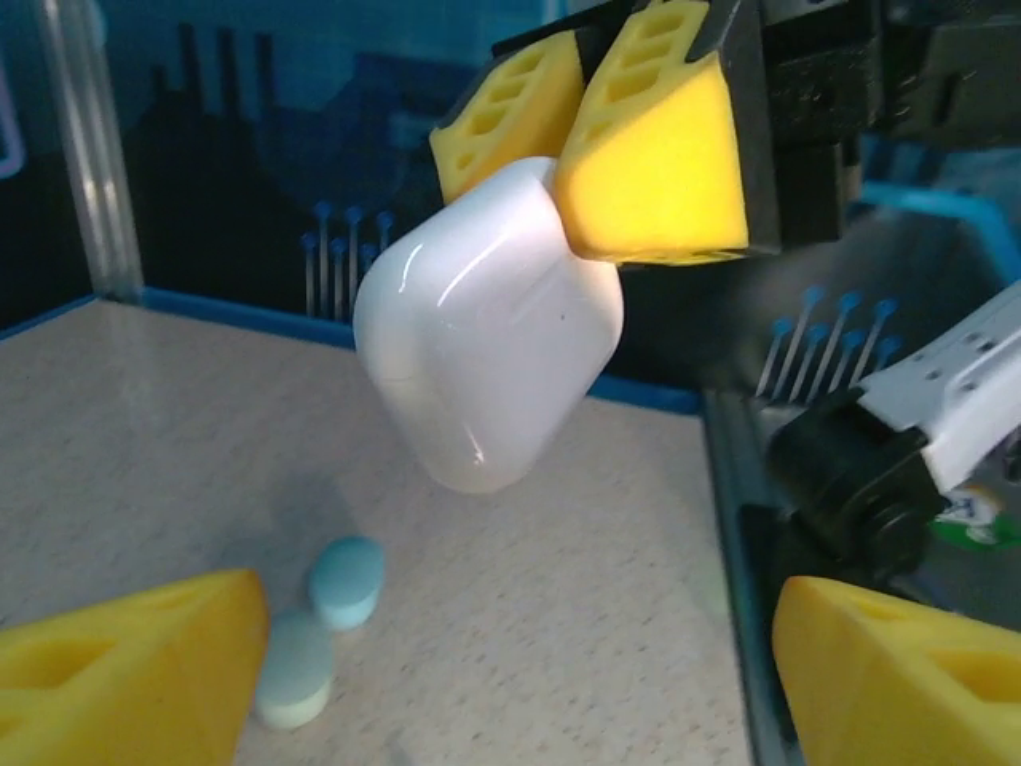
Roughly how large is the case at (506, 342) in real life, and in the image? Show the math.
True span ≈ 4.0 cm
Edge pixels: (424, 221), (561, 424)
Span in the image = √((561 - 424)² + (424 - 221)²) = 245 px
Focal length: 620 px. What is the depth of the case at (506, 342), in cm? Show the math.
Depth = focal length × true span / span in the image = 620 × 4.0 / 245 = 10.1 cm
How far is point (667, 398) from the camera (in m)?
0.705
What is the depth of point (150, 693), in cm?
6.7
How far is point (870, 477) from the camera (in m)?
0.327
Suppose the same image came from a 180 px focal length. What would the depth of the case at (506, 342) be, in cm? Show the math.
Depth = focal length × true span / span in the image = 180 × 4.0 / 245 = 2.9 cm
